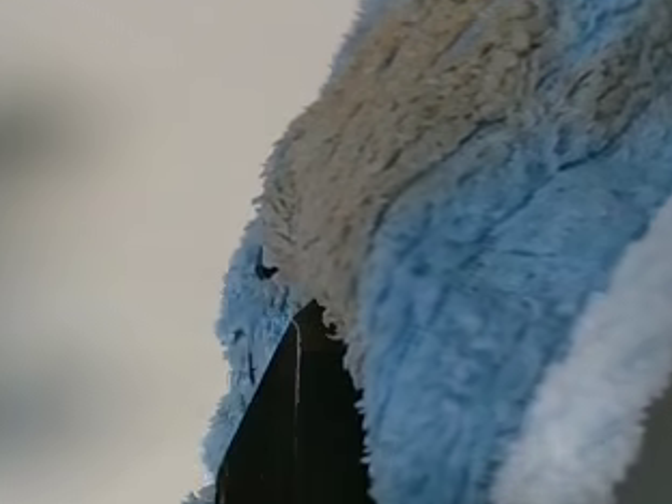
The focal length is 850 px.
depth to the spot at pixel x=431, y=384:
8.5 centimeters.
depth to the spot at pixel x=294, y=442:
9.3 centimeters.
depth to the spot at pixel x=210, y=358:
25.0 centimeters.
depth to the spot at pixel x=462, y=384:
8.4 centimeters.
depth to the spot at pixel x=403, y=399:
8.7 centimeters.
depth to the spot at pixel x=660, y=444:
20.3 centimeters.
